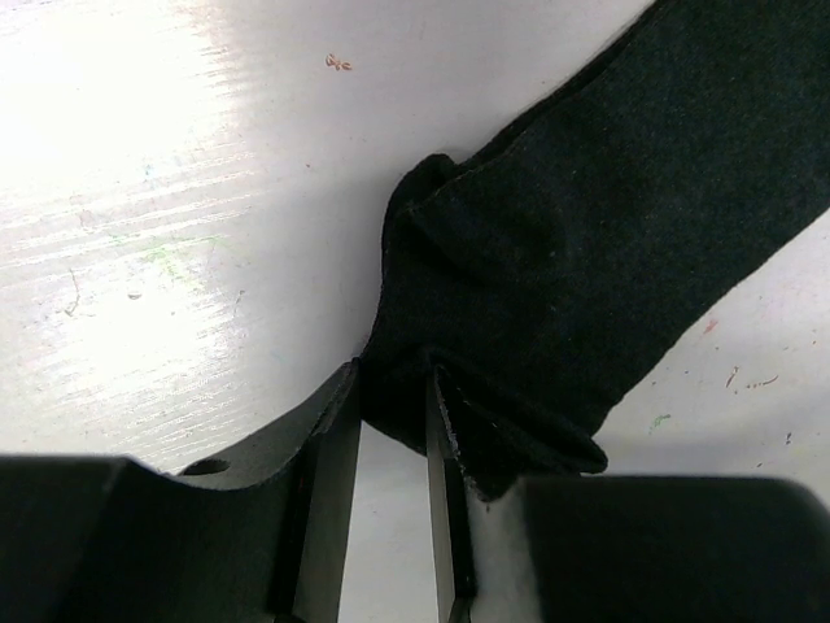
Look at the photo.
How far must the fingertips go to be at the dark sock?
About 2.2 inches
